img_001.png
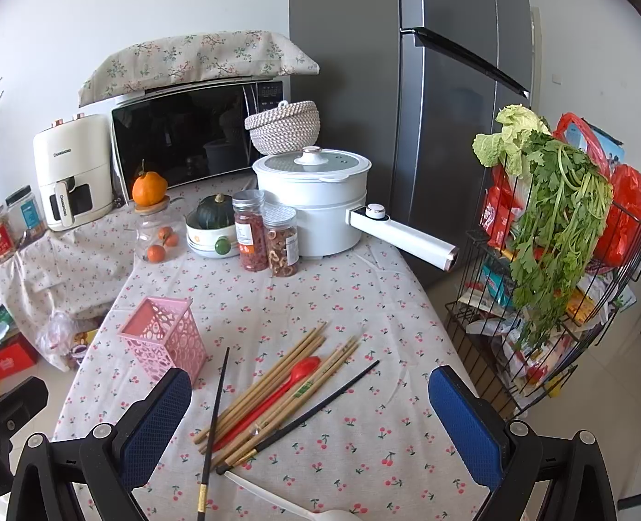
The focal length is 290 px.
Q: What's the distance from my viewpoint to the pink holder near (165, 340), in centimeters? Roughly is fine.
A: 26
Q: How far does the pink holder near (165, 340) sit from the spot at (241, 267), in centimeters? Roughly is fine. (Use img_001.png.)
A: 29
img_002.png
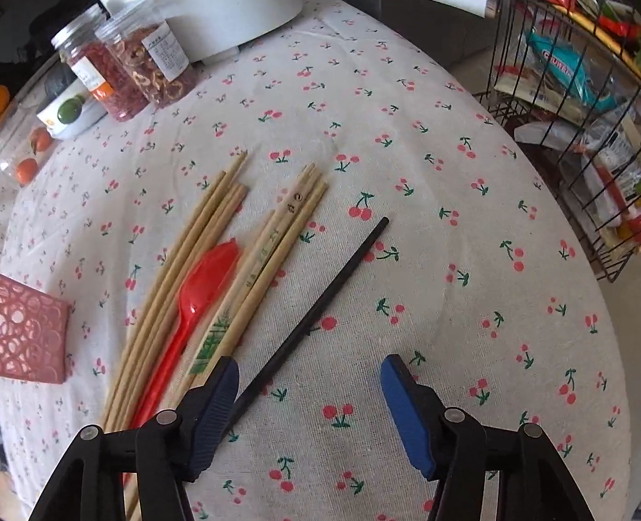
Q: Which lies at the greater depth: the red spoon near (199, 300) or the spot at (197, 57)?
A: spot at (197, 57)
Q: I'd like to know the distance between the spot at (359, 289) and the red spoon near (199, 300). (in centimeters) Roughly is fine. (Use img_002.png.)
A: 8
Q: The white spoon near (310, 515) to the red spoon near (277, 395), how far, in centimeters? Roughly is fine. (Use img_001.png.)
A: 16
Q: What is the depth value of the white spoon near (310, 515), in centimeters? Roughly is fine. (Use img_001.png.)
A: 19
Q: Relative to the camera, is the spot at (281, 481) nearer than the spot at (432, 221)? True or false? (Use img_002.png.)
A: True
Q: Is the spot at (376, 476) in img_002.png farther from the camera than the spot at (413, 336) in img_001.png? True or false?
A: False
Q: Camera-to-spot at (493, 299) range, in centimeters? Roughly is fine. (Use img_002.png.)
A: 12
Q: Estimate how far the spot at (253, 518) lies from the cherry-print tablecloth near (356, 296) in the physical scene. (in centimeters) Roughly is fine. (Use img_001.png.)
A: 37
